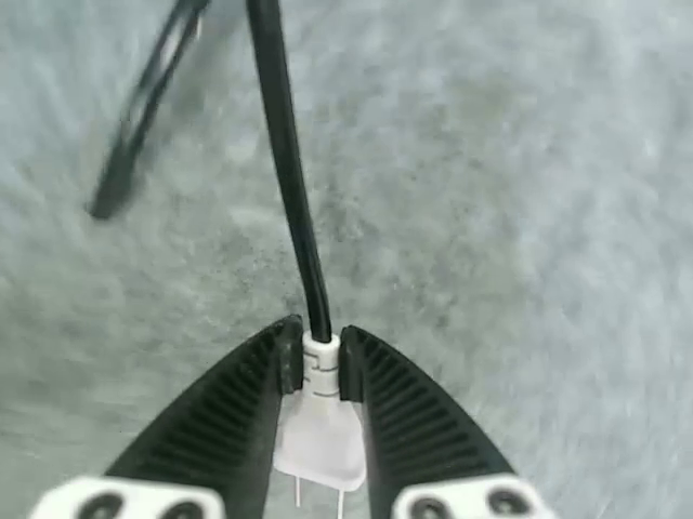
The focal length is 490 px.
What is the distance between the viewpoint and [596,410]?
0.739 feet

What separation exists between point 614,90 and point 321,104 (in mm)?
93

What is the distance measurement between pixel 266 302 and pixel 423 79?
0.244ft

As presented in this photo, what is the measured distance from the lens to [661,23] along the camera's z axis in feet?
0.472

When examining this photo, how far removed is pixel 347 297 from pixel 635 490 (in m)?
0.234

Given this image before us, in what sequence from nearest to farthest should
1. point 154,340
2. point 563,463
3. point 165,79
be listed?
point 165,79
point 154,340
point 563,463

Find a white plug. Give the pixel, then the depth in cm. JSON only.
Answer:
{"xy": [321, 428], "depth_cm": 12.6}

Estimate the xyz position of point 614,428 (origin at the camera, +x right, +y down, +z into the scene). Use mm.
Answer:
(125, 82, 238)

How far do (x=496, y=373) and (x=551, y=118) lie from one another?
97 millimetres

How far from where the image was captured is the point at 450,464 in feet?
0.276

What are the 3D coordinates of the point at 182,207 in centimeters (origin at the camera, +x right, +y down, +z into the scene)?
(-4.3, -1.3, 12.0)

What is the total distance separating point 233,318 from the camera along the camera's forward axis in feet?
0.455

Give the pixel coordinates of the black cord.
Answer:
(284, 161)

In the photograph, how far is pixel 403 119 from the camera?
130 millimetres

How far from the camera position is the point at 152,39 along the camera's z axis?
10.2cm

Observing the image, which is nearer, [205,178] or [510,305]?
[205,178]

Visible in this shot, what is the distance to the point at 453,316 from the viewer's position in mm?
169

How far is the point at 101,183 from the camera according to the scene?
111 mm

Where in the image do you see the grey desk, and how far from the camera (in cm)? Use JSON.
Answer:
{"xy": [521, 161], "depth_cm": 14.9}

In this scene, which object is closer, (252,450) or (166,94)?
(252,450)
